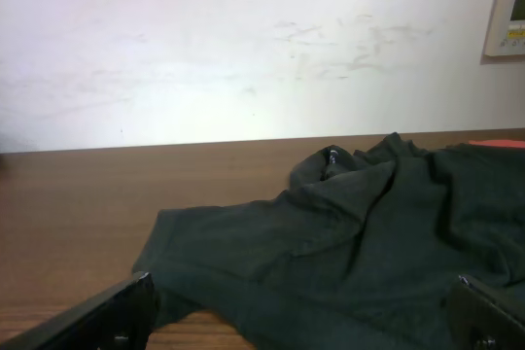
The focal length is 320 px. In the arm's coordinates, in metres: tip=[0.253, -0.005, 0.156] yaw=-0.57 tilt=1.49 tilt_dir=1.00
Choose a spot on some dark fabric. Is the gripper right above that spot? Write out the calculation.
Dark fabric: pixel (382, 244)
Spot straight below the gripper: below the picture
Gap right in the picture ≈ 0.080 m
Gap up in the picture ≈ 0.200 m
Picture right, in the arm's axes = (cos(yaw), sin(yaw)) = (cos(-0.57), sin(-0.57)) = (0.842, -0.540)
Picture up, in the arm's axes = (-sin(yaw), cos(yaw)) = (0.540, 0.842)
Move = gap right * picture right + gap up * picture up = 0.080 * (0.842, -0.540) + 0.200 * (0.540, 0.842) = (0.175, 0.125) m
New position = tip + move = (0.253, -0.005) + (0.175, 0.125) = (0.428, 0.120) m
Distance to move = sqrt(0.175^2 + 0.125^2) = 0.215 m
Lined up (within 0.02 m)? 0.215 >= 0.02, so no
